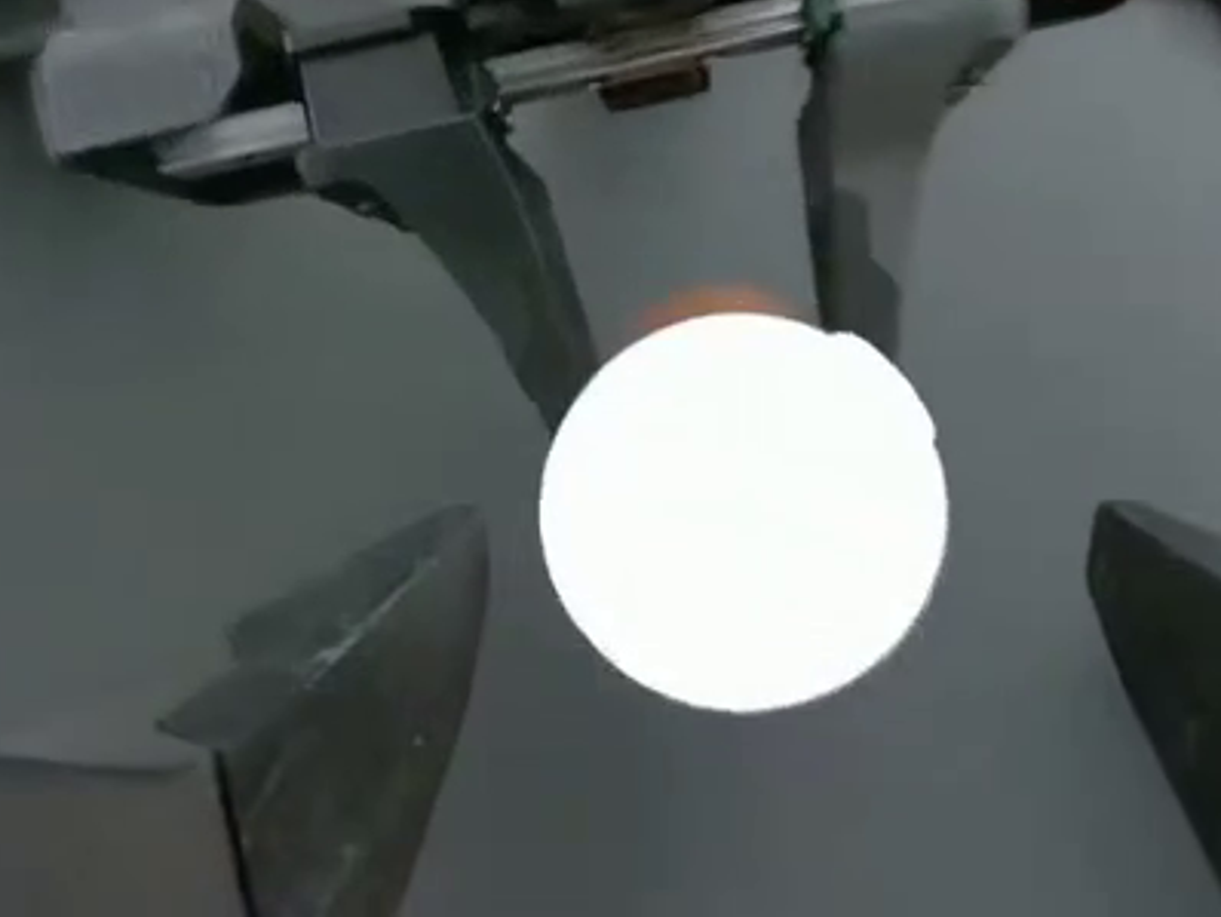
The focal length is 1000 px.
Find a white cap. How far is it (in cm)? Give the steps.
Pixel: (747, 516)
Endpoints: (602, 654), (890, 365)
Apparent size = √((890 - 602)² + (654 - 365)²) = 408 px
Physical size ≈ 4.3 cm
Distance = focal length × physical size / apparent size = 1000 × 4.3 / 408 = 10.5 cm
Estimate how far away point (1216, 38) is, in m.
0.569
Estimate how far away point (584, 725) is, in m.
0.287
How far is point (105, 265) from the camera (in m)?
0.392
